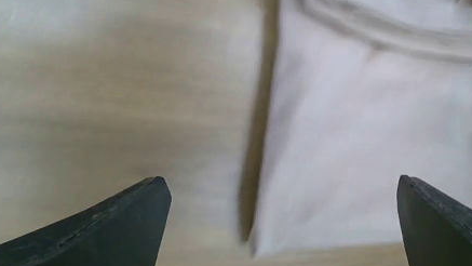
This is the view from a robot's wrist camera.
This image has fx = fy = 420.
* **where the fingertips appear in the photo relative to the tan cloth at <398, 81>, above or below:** below
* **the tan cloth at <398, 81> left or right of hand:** right
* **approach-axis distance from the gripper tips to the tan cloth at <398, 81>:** 5in
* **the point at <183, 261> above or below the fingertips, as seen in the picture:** below
